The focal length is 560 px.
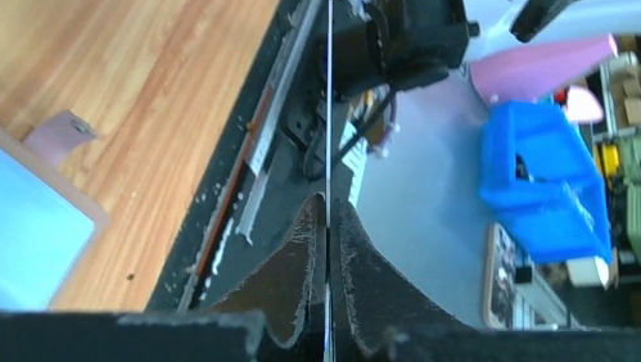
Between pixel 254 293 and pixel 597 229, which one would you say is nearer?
pixel 254 293

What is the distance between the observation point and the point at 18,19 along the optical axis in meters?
0.308

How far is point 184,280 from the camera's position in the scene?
37.0 centimetres

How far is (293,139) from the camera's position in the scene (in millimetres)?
476

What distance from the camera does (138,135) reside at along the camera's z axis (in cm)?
35.7

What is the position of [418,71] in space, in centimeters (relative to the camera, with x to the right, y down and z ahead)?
(8.0, -9.0, 44.9)

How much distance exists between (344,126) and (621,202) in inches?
160.17

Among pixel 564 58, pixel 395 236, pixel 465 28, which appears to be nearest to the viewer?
pixel 465 28

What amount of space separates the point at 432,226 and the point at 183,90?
0.361m

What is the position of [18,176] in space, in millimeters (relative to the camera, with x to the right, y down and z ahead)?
(-154, -3, 286)

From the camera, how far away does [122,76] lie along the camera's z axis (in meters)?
0.355

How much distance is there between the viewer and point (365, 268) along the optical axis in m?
0.094

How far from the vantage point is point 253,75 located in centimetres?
45.6

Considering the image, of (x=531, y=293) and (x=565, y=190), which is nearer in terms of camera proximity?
(x=565, y=190)

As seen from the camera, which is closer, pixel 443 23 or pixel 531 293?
pixel 443 23

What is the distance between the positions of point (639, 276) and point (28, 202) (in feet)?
16.131

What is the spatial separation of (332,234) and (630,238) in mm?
4355

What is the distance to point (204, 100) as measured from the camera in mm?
407

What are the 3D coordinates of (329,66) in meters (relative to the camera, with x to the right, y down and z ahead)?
(0.008, -0.106, 0.504)

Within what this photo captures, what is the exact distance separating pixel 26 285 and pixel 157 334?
0.928 ft

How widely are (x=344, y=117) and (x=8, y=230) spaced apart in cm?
32.7

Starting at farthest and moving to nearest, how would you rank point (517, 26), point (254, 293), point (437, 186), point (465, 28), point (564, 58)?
point (564, 58) → point (437, 186) → point (465, 28) → point (517, 26) → point (254, 293)

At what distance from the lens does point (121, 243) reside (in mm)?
334
